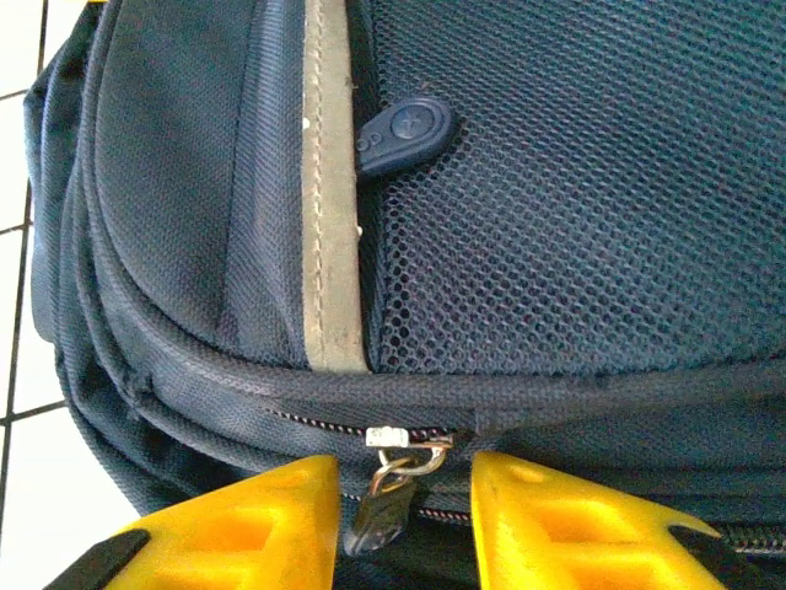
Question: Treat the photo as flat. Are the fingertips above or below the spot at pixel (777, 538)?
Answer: Above.

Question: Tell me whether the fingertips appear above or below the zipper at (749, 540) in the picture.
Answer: Above.

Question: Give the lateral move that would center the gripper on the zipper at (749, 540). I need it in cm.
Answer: 6.3 cm right.

